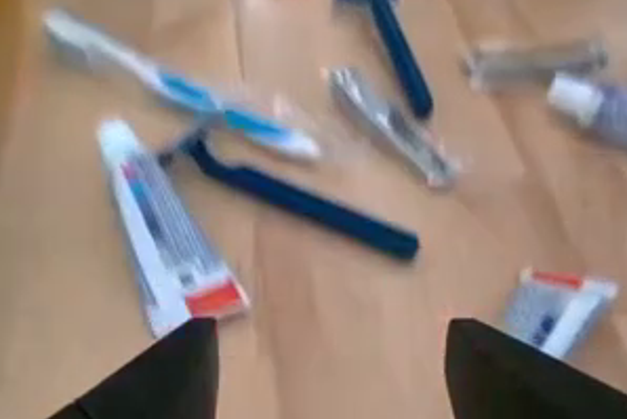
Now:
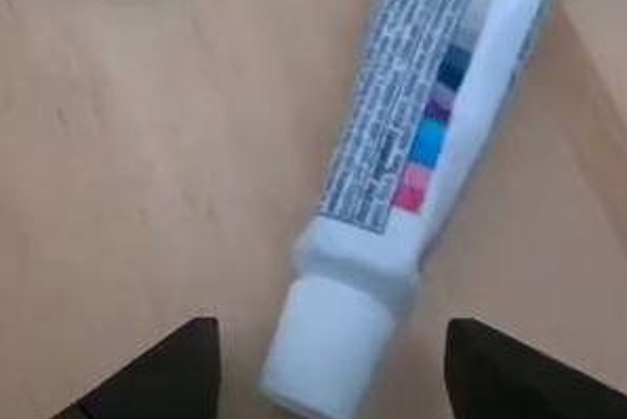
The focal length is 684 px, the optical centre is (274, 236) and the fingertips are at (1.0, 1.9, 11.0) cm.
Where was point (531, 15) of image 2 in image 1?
[589, 314]
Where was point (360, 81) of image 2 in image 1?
[504, 323]
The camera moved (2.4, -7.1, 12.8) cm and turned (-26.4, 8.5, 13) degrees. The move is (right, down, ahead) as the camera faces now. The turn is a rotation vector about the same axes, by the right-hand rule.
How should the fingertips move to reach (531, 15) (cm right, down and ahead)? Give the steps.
Match in image 1: (589, 314)
Lens distortion: small
With the camera's turn undone = (589, 314) rotated by (26.4, -8.5, -13) degrees = (464, -70)
Parallax in y = -70 - 15 = -85 px
Pixels from centre = -70 - 236 = -306 px
Depth = (focal length * move down - pixels from centre * move ahead) / parallax = (684 * (-7.1) - (-306) * 12.8) / (-85) = (-4856.4 - (-3916.8)) / (-85) = -939.6 / (-85) = 11.1 cm
Right of the camera = (x - centre x) * depth / focal length = (531 - 274) * 11.1 / 684 = 4.2 cm
Down from the camera = (y - centre y) * depth / focal length = (15 - 236) * 11.1 / 684 = -3.6 cm
Offset = (right, down, depth) - fingertips = (4.2, -3.6, 11.1) - (1.0, 1.9, 11.0) = (3.2, -5.5, 0.1) cm
Would the fingertips close on that exact spot? no
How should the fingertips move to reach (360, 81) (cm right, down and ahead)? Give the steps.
Match in image 1: (504, 323)
Lens distortion: small
With the camera's turn undone = (504, 323) rotated by (26.4, -8.5, -13) degrees = (383, -42)
Parallax in y = -42 - 81 = -123 px
Pixels from centre = -42 - 236 = -278 px
Depth = (focal length * move down - pixels from centre * move ahead) / parallax = (684 * (-7.1) - (-278) * 12.8) / (-123) = (-4856.4 - (-3558.4)) / (-123) = -1298 / (-123) = 10.6 cm
Right of the camera = (x - centre x) * depth / focal length = (360 - 274) * 10.6 / 684 = 1.3 cm
Down from the camera = (y - centre y) * depth / focal length = (81 - 236) * 10.6 / 684 = -2.4 cm
Offset = (right, down, depth) - fingertips = (1.3, -2.4, 10.6) - (1.0, 1.9, 11.0) = (0.3, -4.3, -0.4) cm
Would the fingertips close on that exact spot? no
